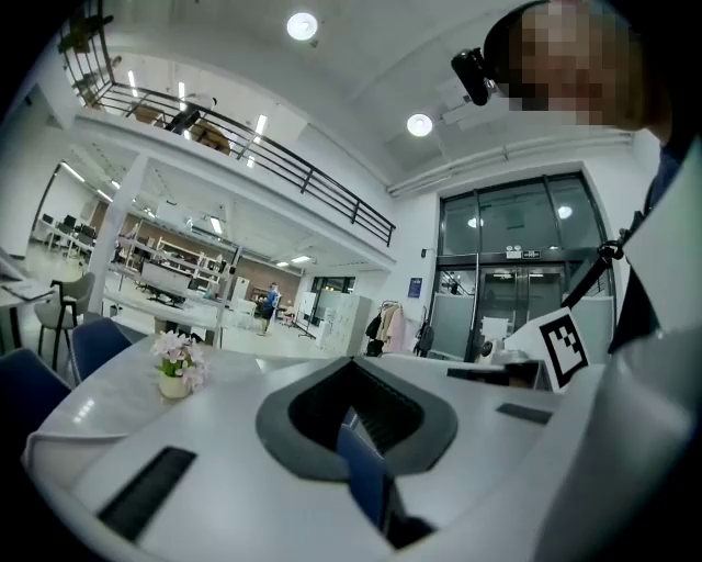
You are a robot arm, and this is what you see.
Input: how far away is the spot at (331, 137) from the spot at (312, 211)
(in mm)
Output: 2223mm.
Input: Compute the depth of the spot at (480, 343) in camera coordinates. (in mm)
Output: 2443mm.
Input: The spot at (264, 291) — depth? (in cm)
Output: 585.5cm.
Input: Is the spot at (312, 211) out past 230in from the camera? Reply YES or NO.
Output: NO.
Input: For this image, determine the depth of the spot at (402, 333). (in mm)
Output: 3217mm.
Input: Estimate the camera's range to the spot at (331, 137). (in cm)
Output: 321.8cm.
